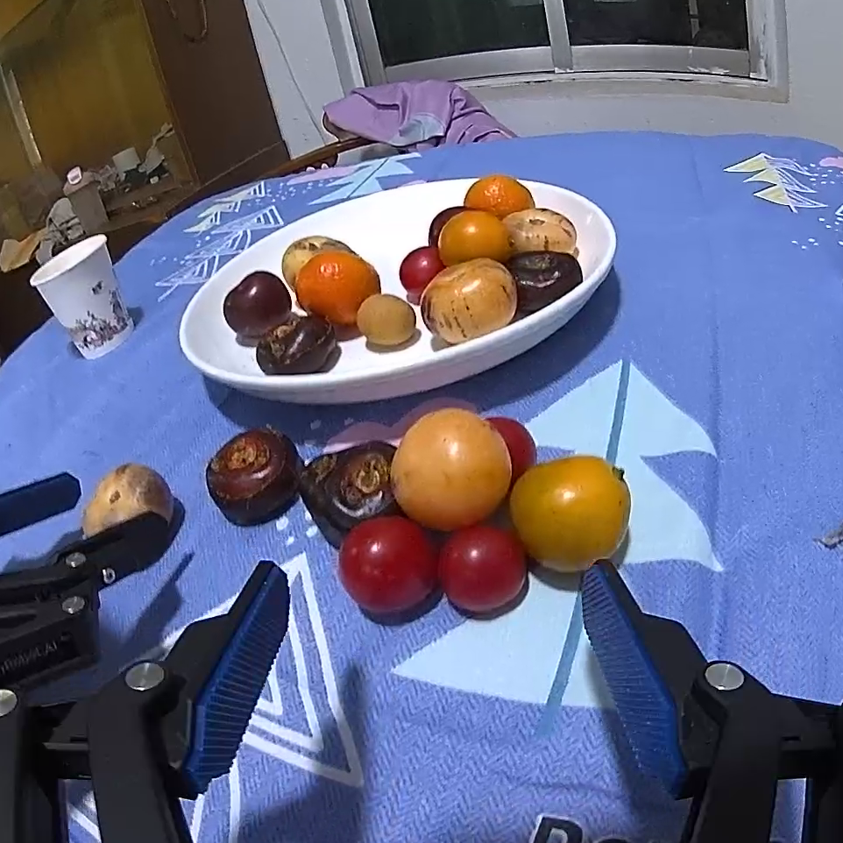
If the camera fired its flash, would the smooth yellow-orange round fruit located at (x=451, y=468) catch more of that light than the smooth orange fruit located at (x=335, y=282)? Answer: Yes
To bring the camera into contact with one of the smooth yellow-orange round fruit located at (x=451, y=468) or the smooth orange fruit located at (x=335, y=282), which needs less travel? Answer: The smooth yellow-orange round fruit
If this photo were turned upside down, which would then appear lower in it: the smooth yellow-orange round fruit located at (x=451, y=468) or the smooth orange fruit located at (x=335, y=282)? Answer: The smooth orange fruit
